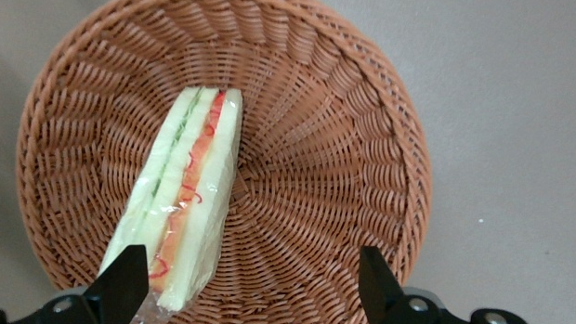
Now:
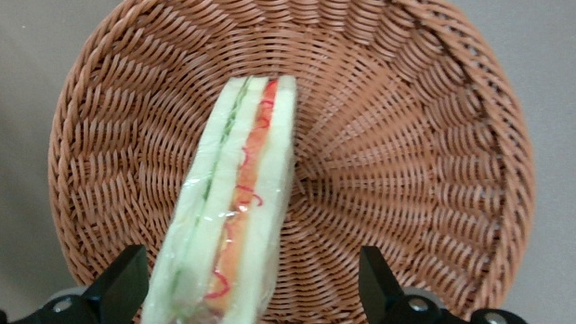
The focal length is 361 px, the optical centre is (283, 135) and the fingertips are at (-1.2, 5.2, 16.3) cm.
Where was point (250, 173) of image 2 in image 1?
[193, 174]
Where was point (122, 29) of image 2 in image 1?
[87, 41]
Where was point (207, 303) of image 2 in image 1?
[148, 282]
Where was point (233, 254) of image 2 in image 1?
[173, 243]
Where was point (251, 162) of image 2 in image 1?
[195, 165]
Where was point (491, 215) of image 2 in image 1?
[398, 216]
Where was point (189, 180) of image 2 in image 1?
[141, 179]
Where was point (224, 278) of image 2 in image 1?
[164, 262]
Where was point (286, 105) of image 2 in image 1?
[230, 116]
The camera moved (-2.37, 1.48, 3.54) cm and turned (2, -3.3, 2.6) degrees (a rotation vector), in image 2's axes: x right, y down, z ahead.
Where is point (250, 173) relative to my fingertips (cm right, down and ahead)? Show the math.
In image 1: (193, 174)
Lens distortion: small
Without the rotation = (193, 174) rotated by (-2, 3.3, -2.6) degrees = (217, 190)
Parallax in x = 217 - 250 = -33 px
Pixels from centre = 217 - 283 = -66 px
Depth = (focal length * move right - pixels from centre * move ahead) / parallax = (361 * (-2.37) - (-66) * 3.54) / (-33) = (-855.57 - (-233.64)) / (-33) = -621.93 / (-33) = 18.8 cm
Right of the camera = (x - centre x) * depth / focal length = (250 - 283) * 18.8 / 361 = -1.7 cm
Down from the camera = (y - centre y) * depth / focal length = (173 - 135) * 18.8 / 361 = 2.0 cm
Offset = (right, down, depth) - fingertips = (-1.7, 2.0, 18.8) - (-1.2, 5.2, 16.3) = (-0.5, -3.2, 2.5) cm
Between the fingers? no
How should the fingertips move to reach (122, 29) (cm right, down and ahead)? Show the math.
In image 1: (87, 41)
Lens distortion: small
Without the rotation = (87, 41) rotated by (-2, 3.3, -2.6) degrees = (111, 65)
Parallax in y = 65 - 29 = 36 px
Pixels from centre = 65 - 135 = -70 px
Depth = (focal length * move down - pixels from centre * move ahead) / parallax = (361 * 1.48 - (-70) * 3.54) / 36 = (534.28 - (-247.8)) / 36 = 782.08 / 36 = 21.7 cm
Right of the camera = (x - centre x) * depth / focal length = (122 - 283) * 21.7 / 361 = -9.7 cm
Down from the camera = (y - centre y) * depth / focal length = (29 - 135) * 21.7 / 361 = -6.4 cm
Offset = (right, down, depth) - fingertips = (-9.7, -6.4, 21.7) - (-1.2, 5.2, 16.3) = (-8.5, -11.6, 5.4) cm
Between the fingers? no
